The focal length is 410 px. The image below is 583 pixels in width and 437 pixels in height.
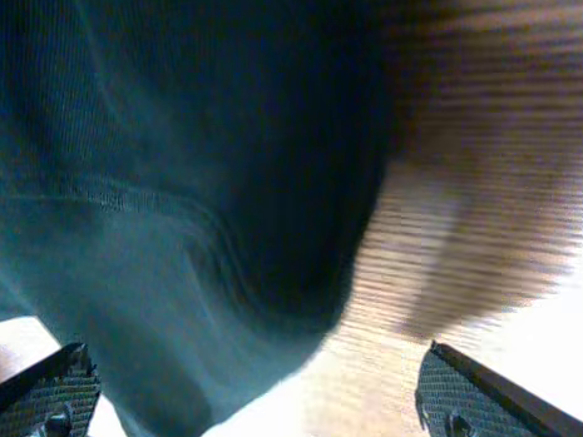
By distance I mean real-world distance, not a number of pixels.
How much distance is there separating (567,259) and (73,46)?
11.2cm

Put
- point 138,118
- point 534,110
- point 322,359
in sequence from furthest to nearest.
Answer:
1. point 322,359
2. point 138,118
3. point 534,110

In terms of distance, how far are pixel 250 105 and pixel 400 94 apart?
0.092 ft

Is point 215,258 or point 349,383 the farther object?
point 349,383

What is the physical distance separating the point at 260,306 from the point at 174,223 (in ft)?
0.102

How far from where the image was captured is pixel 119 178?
0.339ft

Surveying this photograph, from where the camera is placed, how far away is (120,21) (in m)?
0.077

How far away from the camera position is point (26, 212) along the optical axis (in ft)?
0.389

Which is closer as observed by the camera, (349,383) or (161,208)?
(161,208)

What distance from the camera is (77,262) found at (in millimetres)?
130

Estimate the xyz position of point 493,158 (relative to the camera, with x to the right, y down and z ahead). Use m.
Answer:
(0.036, -0.011, 0.075)

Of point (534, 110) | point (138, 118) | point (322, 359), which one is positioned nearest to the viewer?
point (534, 110)

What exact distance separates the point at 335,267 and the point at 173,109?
0.053 metres

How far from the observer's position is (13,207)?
0.388 feet

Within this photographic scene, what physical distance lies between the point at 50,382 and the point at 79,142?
0.194ft

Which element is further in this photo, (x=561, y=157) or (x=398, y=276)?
(x=398, y=276)

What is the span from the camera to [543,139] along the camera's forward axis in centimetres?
7.1

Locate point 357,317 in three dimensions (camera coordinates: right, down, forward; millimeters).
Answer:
(18, 27, 112)

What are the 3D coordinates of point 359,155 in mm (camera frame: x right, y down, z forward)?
(13, -13, 84)

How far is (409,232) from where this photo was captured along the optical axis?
0.297 feet

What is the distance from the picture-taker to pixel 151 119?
0.292 ft

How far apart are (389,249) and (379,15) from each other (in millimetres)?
49

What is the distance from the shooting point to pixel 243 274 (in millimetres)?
103
